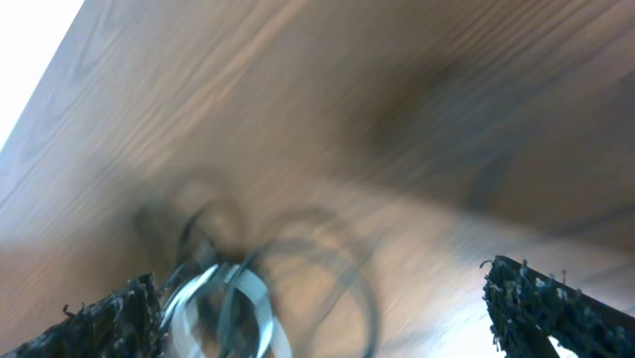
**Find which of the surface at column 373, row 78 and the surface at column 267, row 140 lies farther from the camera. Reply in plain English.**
the surface at column 267, row 140

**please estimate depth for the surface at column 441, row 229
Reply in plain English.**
Close to 7.5 in.

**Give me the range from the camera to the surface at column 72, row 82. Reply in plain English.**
It's roughly 18.4 in from the lens.

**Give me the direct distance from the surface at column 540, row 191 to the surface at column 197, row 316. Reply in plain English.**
That's roughly 10.4 in.

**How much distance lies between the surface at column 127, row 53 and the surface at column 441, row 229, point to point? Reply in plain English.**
roughly 16.0 in

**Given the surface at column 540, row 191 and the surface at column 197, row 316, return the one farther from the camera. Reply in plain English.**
The surface at column 197, row 316 is further away.

